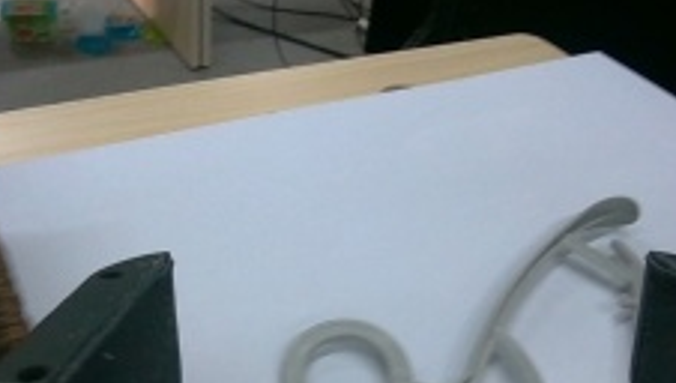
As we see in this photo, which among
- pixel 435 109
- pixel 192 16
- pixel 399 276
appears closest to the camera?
pixel 399 276

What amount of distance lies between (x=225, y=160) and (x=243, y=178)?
0.075 feet

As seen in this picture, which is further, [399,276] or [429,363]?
[399,276]

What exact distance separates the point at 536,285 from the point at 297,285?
15.1 cm

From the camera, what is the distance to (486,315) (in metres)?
0.370

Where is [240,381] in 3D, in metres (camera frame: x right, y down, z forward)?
(-0.047, 0.092, 0.308)

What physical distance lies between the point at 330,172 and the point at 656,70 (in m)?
0.899

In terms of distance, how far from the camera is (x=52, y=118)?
1.597 feet

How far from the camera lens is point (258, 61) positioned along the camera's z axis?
76.41 inches

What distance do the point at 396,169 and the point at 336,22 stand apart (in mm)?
1812

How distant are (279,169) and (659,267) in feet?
1.214

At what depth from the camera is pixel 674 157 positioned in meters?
0.559

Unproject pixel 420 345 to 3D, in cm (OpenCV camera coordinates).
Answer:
(4.5, 8.3, 34.4)

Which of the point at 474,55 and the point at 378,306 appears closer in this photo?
the point at 378,306

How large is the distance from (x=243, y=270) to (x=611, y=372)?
0.214 metres

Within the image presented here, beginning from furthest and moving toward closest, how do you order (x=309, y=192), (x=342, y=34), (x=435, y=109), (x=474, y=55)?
(x=342, y=34)
(x=474, y=55)
(x=435, y=109)
(x=309, y=192)

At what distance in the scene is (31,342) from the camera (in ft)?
0.235

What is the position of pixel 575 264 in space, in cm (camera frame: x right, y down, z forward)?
(15.7, 4.8, 42.0)

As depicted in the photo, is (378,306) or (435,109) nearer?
(378,306)

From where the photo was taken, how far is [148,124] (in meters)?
0.500

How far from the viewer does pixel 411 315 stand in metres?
0.361

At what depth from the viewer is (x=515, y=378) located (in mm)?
336

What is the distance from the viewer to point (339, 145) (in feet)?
1.604
